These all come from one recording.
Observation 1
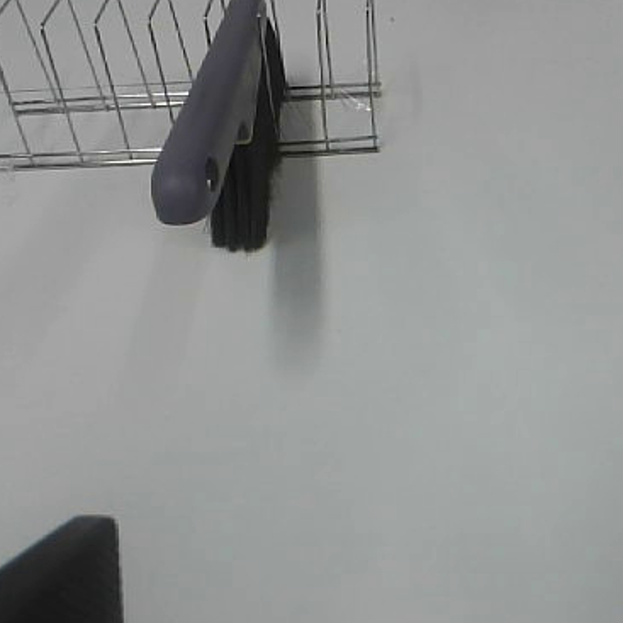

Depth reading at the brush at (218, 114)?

approximately 44.8 centimeters

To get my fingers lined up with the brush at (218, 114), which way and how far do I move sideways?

left 8.6 centimeters

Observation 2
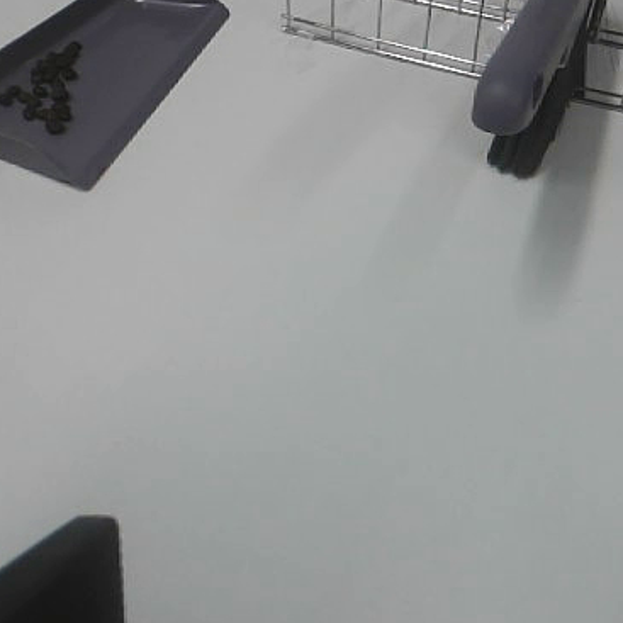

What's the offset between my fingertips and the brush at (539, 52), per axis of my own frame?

right 7.7 centimeters, then up 6.2 centimeters, then forward 34.0 centimeters

